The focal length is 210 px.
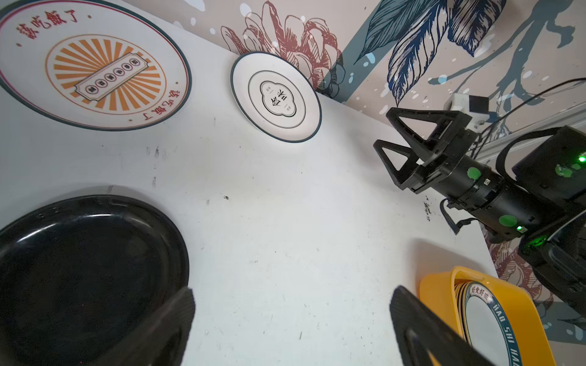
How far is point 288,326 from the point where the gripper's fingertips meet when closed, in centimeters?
20.8

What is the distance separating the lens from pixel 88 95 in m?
0.23

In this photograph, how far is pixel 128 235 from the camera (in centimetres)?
20.1

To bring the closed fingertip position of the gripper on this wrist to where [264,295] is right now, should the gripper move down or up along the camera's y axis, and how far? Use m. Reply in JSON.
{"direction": "down", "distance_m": 0.086}

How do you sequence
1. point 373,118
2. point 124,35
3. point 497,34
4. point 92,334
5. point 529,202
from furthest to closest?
point 373,118 > point 497,34 > point 124,35 > point 529,202 > point 92,334

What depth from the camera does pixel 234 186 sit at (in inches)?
11.34

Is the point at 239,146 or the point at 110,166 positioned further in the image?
the point at 239,146

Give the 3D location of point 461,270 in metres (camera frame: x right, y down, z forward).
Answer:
(0.307, 0.156, 0.371)

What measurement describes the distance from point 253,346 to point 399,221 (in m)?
0.36

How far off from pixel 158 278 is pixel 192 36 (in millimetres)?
344

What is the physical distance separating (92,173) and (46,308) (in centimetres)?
11.5

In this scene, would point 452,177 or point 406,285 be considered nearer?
point 452,177

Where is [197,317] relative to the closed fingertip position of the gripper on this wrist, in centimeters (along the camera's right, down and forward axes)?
(-9.9, 8.7, 12.4)

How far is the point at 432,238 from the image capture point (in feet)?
1.61

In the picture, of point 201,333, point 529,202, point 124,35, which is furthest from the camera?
point 124,35

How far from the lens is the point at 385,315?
343 millimetres

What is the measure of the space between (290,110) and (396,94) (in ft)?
0.96

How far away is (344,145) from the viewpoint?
0.45m

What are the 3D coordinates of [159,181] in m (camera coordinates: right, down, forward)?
(-0.157, 0.004, 0.244)

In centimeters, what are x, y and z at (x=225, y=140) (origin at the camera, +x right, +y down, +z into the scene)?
(-9.8, -5.3, 30.6)

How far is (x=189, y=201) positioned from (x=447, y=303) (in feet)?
1.39

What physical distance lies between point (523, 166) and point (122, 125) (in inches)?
18.25

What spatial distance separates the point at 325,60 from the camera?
16.53 inches

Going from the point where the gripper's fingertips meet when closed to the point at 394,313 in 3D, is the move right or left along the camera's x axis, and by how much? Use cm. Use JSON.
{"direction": "right", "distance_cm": 4.7}

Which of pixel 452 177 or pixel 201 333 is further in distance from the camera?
pixel 452 177

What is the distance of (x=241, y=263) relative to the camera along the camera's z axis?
25.8cm

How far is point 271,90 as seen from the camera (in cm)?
38.5
